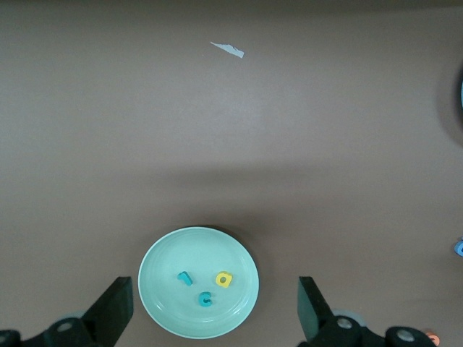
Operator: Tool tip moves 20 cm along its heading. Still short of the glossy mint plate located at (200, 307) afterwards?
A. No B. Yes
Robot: B. Yes
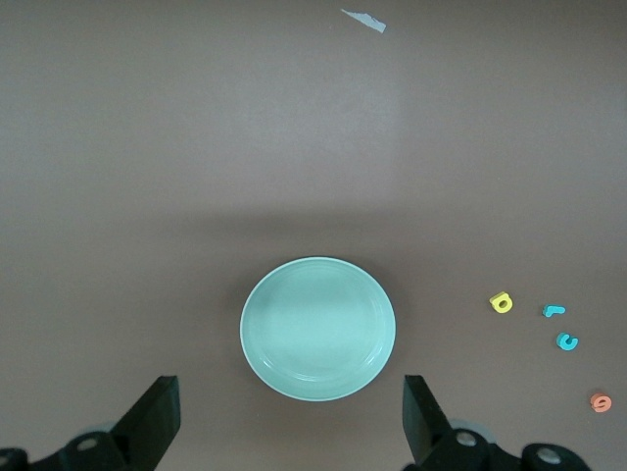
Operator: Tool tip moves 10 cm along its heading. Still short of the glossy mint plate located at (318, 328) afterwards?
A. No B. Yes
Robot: B. Yes
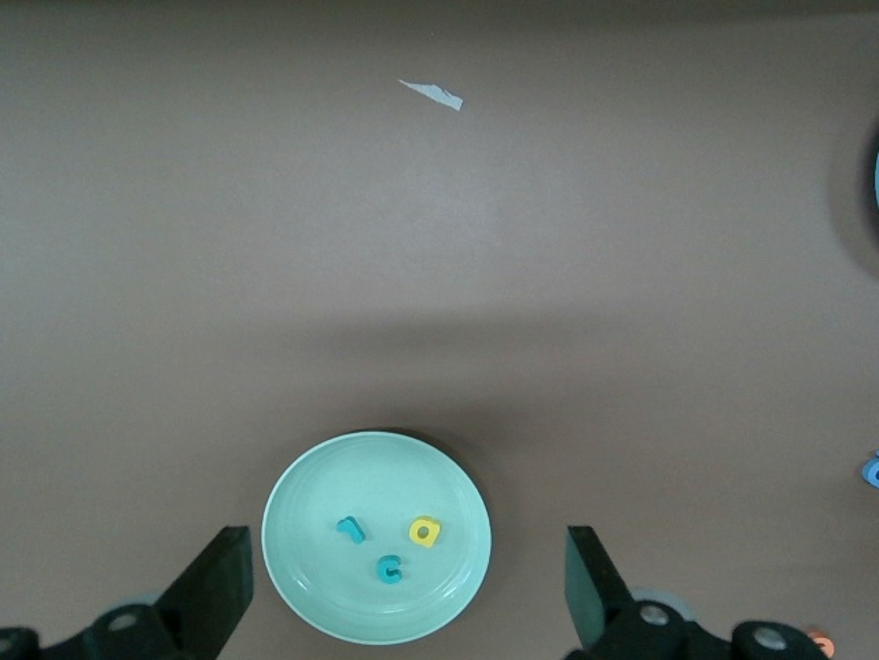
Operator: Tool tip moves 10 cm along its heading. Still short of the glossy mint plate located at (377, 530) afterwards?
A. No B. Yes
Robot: B. Yes
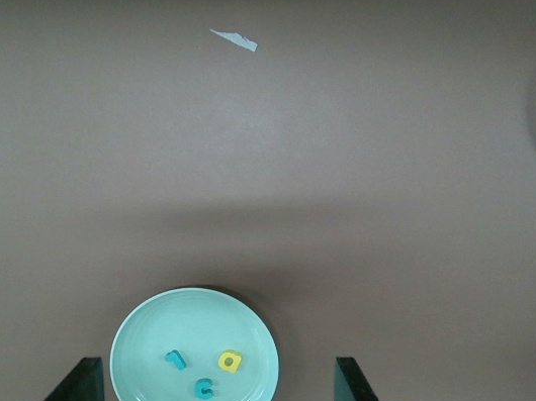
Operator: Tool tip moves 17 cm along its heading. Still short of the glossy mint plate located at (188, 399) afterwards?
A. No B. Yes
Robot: B. Yes
